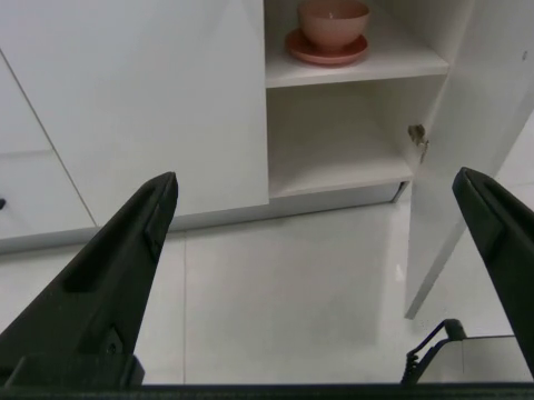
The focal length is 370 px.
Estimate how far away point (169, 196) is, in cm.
12.1
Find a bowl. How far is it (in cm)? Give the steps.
Location: (329, 27)
Endpoints: (299, 26), (365, 26)
Span in pixels = 365 - 299 = 66 px
Physical span ≈ 12.8 cm
Distance = focal length × physical span / span in pixels = 370 × 12.8 / 66 = 71.8 cm
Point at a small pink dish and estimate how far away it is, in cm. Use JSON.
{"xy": [302, 49], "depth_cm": 71.5}
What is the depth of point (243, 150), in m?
0.737
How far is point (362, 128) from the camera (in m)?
1.029
